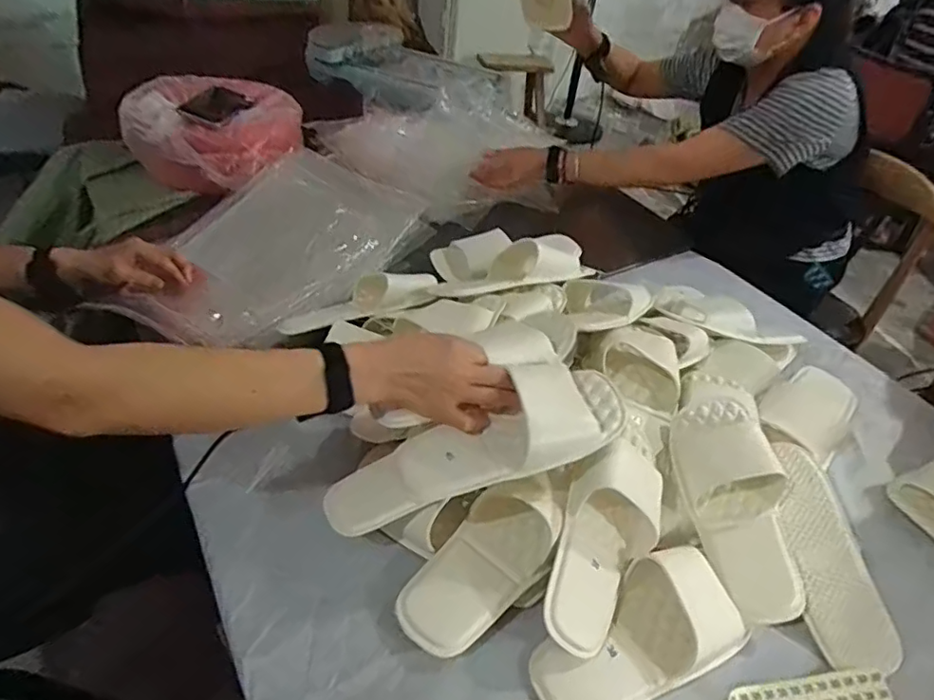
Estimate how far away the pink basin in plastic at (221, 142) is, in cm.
117.4
